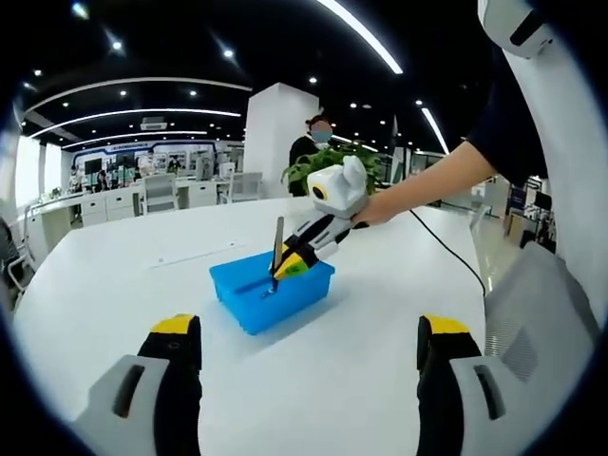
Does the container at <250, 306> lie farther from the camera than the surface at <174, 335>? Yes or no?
Yes
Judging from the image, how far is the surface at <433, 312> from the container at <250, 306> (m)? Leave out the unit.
0.293
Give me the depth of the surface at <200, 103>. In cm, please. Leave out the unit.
362.1
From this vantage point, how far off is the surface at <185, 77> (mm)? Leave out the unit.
2354
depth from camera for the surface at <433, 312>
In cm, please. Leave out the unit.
27.3
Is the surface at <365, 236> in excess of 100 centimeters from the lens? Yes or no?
No
